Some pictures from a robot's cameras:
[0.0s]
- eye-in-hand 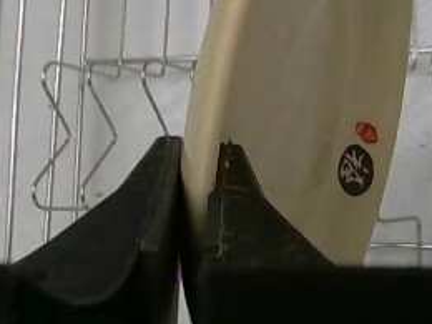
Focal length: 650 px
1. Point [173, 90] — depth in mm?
It's roughly 429 millimeters from the lens.
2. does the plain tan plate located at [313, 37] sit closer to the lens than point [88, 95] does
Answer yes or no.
yes
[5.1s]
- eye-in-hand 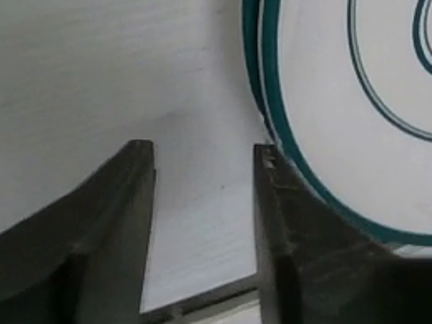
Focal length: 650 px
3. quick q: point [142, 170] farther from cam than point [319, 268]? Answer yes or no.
yes
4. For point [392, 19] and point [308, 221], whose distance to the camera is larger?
Point [392, 19] is further.
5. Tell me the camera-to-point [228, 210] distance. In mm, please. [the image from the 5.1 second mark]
216 millimeters.
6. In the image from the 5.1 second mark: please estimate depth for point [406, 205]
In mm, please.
About 216 millimeters from the camera.
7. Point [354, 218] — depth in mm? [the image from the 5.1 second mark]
Around 209 millimeters.
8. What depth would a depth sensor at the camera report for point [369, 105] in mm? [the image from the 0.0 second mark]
Estimated at 233 millimeters.
